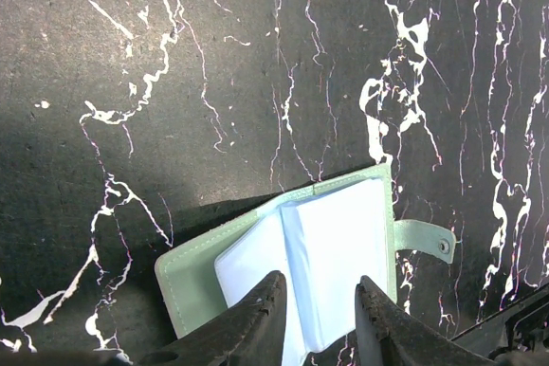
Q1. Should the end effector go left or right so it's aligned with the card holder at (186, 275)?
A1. Left.

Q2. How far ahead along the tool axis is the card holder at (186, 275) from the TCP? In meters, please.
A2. About 0.026 m.

